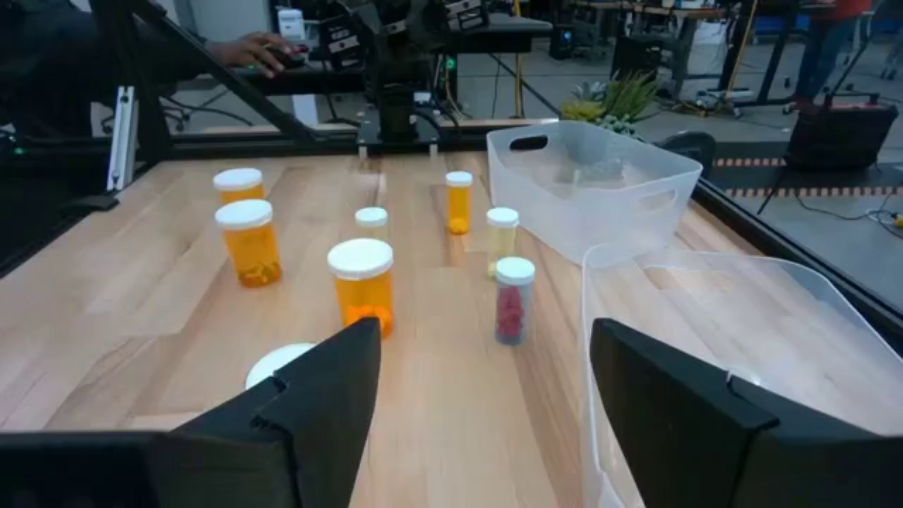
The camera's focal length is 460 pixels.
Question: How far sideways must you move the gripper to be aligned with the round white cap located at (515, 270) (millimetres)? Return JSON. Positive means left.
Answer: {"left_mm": -34}

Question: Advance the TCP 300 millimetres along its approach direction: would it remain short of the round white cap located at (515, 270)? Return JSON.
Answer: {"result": false}

